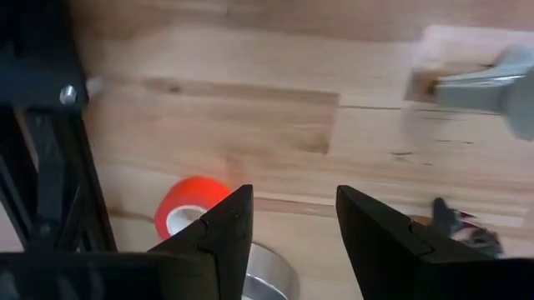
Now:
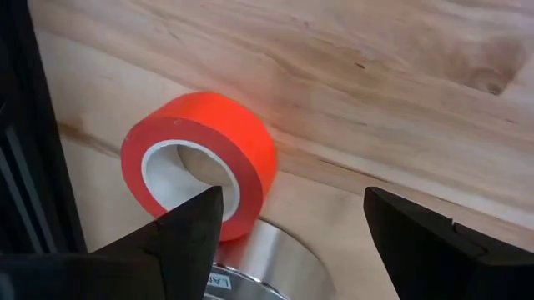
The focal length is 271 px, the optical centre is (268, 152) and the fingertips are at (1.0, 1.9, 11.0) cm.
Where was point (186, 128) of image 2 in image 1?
[187, 199]
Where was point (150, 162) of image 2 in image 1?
[168, 221]
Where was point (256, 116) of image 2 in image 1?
[220, 183]
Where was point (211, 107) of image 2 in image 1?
[198, 184]
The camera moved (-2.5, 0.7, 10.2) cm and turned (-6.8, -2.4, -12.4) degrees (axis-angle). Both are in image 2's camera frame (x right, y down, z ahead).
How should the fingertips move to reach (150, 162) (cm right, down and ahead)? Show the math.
Match in image 1: (168, 221)
Lens distortion: small
Corrected for the turn = (168, 221) rotated by (6.8, 2.4, 12.4) degrees = (174, 166)
Disparity in x = 174 - 150 = 24 px
Pixels from centre = 174 - 268 = -94 px
Depth = (focal length * move right - pixels from centre * move ahead) / disparity = (271 * (-2.5) - (-94) * 10.2) / 24 = (-677.5 - (-958.8)) / 24 = 281.3 / 24 = 11.7 cm
Right of the camera = (x - centre x) * depth / focal length = (150 - 268) * 11.7 / 271 = -5.1 cm
Down from the camera = (y - centre y) * depth / focal length = (162 - 152) * 11.7 / 271 = 0.4 cm
From the fingertips = (right, down, depth) - fingertips = (-5.1, 0.4, 11.7) - (1.0, 1.9, 11.0) = (-6.1, -1.5, 0.7) cm
Is that point where the fingertips would close? no
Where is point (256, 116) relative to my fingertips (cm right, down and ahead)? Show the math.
Match in image 1: (220, 183)
Lens distortion: small
Corrected for the turn = (220, 183) rotated by (6.8, 2.4, 12.4) degrees = (230, 141)
Disparity in x = 230 - 256 = -26 px
Pixels from centre = 230 - 268 = -38 px
Depth = (focal length * move right - pixels from centre * move ahead) / disparity = (271 * (-2.5) - (-38) * 10.2) / (-26) = (-677.5 - (-387.6)) / (-26) = -289.9 / (-26) = 11.1 cm
Right of the camera = (x - centre x) * depth / focal length = (256 - 268) * 11.1 / 271 = -0.5 cm
Down from the camera = (y - centre y) * depth / focal length = (116 - 152) * 11.1 / 271 = -1.5 cm
From the fingertips = (right, down, depth) - fingertips = (-0.5, -1.5, 11.1) - (1.0, 1.9, 11.0) = (-1.5, -3.4, 0.1) cm
Is that point where the fingertips would close? no
